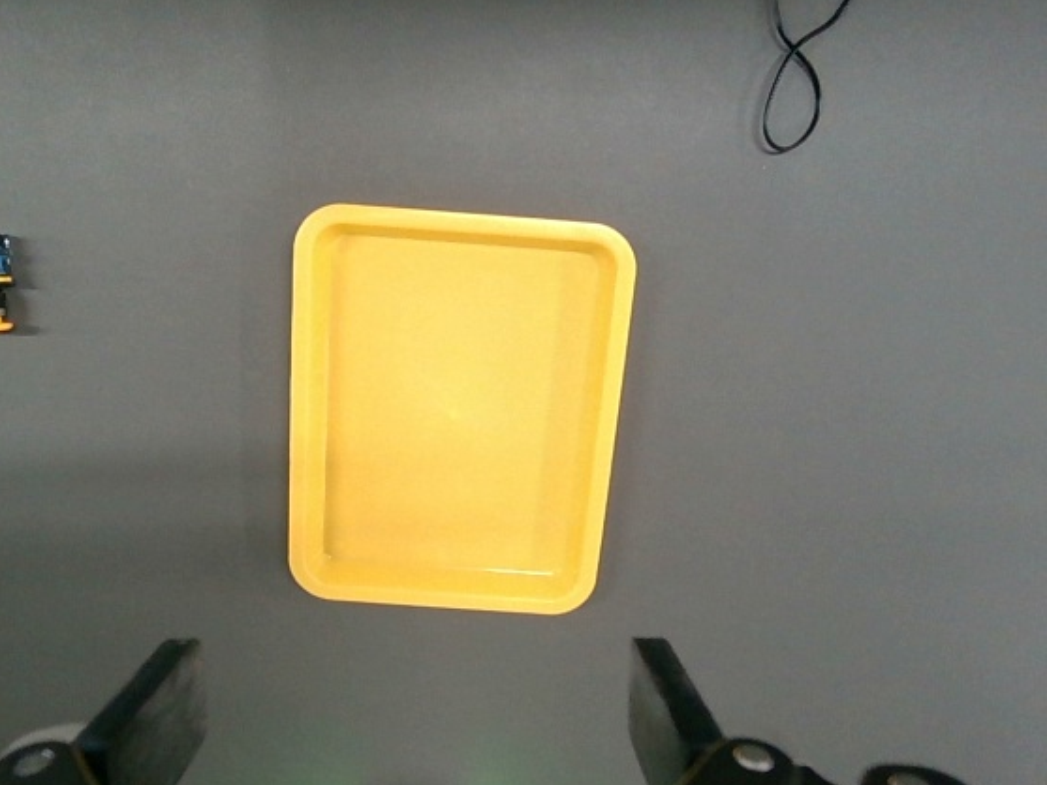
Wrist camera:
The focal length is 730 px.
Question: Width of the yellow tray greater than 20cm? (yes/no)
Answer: Yes

